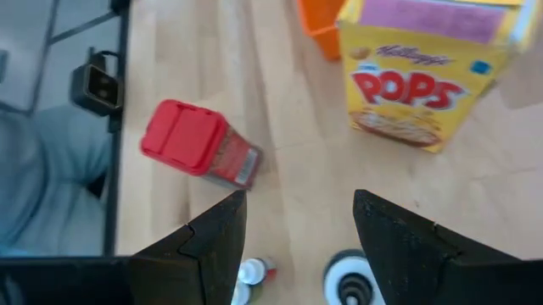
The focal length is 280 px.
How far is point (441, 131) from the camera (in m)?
0.179
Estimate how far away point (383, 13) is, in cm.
12.3
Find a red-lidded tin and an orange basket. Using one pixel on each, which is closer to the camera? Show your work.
Red-lidded tin: pixel (191, 140), depth: about 19.1 cm
Orange basket: pixel (325, 13), depth: about 28.0 cm
Depths: 19.1 < 28.0
Answer: red-lidded tin
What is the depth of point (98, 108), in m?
0.319
